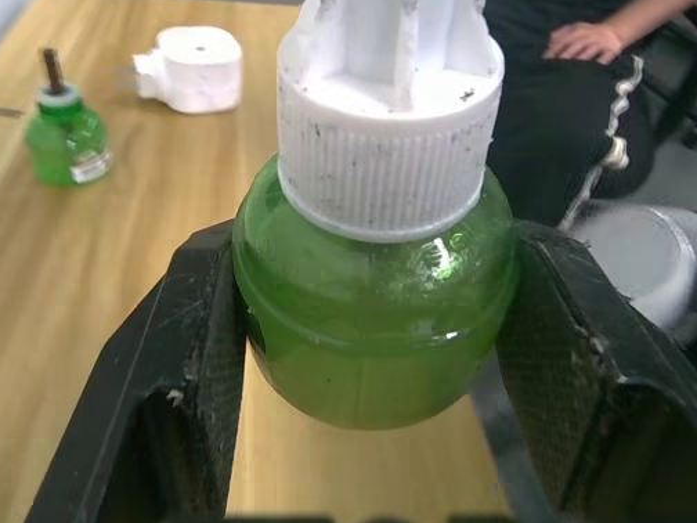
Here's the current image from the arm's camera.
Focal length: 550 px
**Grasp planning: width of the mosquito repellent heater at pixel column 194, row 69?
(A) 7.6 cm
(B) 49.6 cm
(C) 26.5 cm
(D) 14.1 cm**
(A) 7.6 cm

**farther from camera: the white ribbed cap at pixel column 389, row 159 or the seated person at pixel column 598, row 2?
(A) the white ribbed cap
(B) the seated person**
(B) the seated person

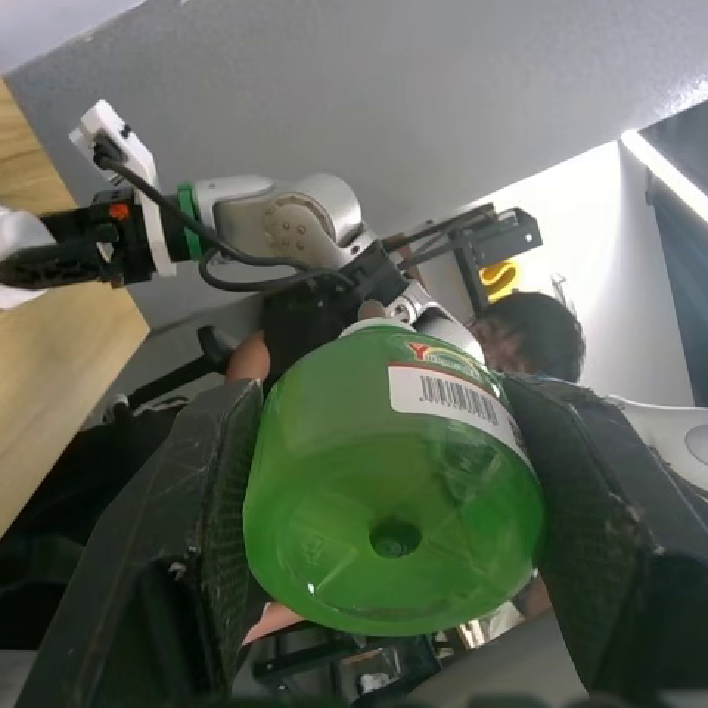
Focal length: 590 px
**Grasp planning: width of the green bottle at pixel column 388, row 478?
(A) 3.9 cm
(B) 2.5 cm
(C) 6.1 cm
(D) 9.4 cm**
(A) 3.9 cm

